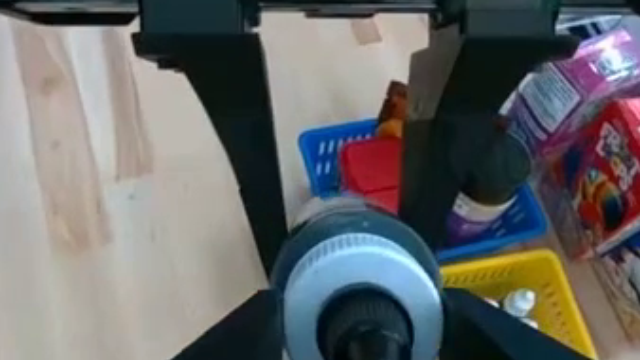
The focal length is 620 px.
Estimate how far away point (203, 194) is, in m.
0.47
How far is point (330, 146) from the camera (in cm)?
43.7
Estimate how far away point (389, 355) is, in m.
0.08
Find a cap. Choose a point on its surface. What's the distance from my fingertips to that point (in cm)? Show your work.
Where the fingertips would meet: pixel (374, 322), depth: about 10.9 cm
Cap: pixel (358, 306), depth: about 9.3 cm
Ahead = object depth - fingertip depth = 9.3 - 10.9 = -1.6 cm
Right of the fingertips: about -0.4 cm
Down from the fingertips: about -0.5 cm
Total distance = sqrt(ahead^2 + right^2 + down^2) = sqrt((-1.6)^2 + (-0.4)^2 + (-0.5)^2) = 1.7 cm
